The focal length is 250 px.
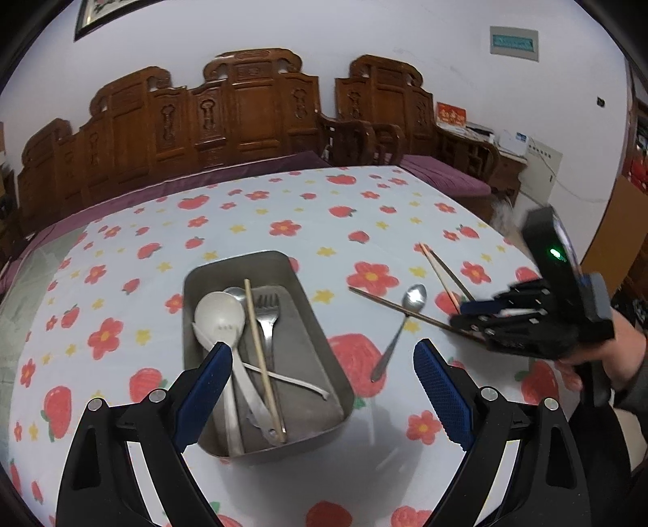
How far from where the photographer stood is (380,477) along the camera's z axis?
151 mm

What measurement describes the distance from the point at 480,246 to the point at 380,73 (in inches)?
52.56

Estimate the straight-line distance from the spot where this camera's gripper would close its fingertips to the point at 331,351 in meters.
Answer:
0.066

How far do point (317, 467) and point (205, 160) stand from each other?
131.0 centimetres

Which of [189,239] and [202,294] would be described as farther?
[189,239]

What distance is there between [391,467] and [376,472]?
1.4 cm

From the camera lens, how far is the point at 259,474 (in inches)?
5.92

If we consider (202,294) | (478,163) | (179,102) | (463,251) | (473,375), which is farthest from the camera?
(478,163)

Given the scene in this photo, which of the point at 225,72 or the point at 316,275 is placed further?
the point at 225,72

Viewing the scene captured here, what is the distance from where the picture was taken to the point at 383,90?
3.801ft

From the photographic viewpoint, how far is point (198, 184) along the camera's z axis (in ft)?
3.019

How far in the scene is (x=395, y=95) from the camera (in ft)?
3.911

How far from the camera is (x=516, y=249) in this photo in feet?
1.364

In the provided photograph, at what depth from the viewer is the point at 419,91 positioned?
120.4cm

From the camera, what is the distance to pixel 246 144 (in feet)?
3.604

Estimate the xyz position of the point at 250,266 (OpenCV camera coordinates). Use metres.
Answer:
(-0.087, -0.010, 0.287)

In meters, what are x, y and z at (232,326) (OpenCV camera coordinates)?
(-0.095, 0.052, 0.243)

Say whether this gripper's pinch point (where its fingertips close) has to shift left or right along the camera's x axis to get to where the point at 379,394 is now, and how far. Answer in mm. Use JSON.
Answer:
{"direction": "right", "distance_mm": 53}

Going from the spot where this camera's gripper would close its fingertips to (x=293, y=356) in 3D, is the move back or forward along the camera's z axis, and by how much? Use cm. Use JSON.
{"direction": "forward", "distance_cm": 11.1}

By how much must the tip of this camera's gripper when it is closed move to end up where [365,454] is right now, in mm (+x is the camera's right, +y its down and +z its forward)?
(36, 115, 37)

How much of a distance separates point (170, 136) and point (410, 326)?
1.341 m

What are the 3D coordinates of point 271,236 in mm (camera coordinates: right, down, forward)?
(-87, -65, 405)

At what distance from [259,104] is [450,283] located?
1.243 metres

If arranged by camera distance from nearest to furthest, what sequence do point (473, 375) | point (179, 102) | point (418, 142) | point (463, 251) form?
point (473, 375)
point (463, 251)
point (179, 102)
point (418, 142)

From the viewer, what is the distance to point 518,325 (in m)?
0.158

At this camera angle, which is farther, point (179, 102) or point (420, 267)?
point (179, 102)

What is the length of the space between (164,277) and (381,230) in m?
0.372
